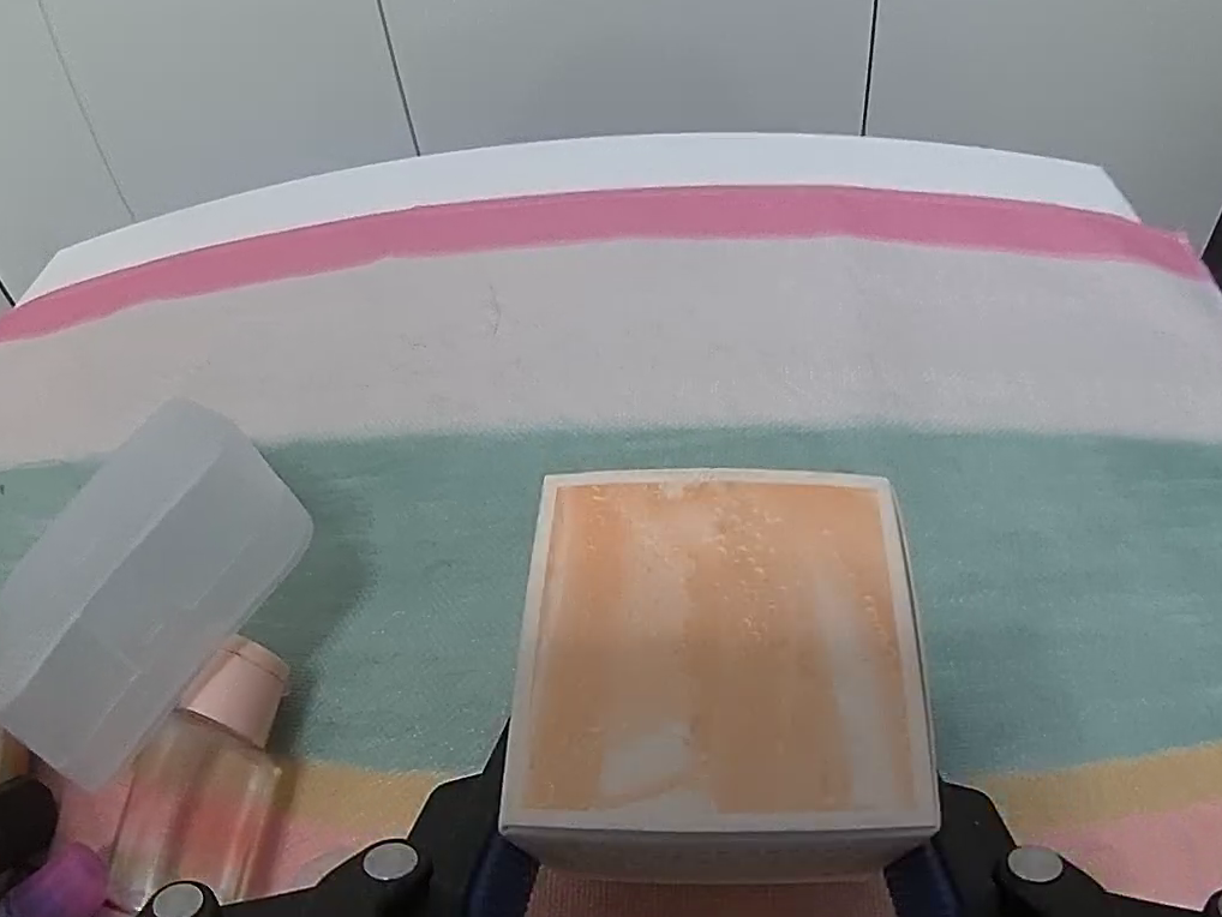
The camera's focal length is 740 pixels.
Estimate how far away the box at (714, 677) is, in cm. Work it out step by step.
Real size ~ 5.0 cm
Edges: (516, 677), (923, 677)
Size in the image = 923 - 516 = 407 px
Depth = focal length * real size / size in the image = 740 * 5.0 / 407 = 9.1 cm
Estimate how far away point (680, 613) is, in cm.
9.2
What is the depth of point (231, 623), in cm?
11.6
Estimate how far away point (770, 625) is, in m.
0.091
